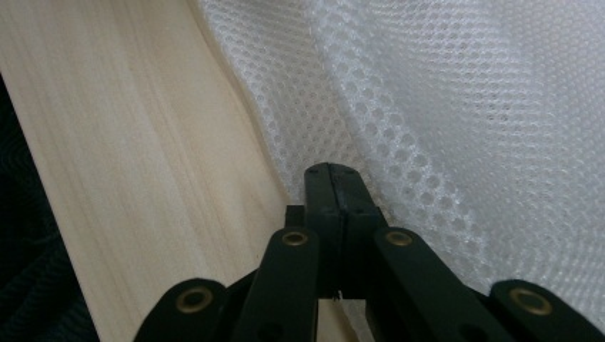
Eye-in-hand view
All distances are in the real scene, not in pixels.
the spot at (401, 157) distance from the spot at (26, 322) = 0.167 metres.
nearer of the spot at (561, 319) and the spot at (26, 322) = The spot at (561, 319).
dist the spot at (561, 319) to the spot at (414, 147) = 0.060 metres.
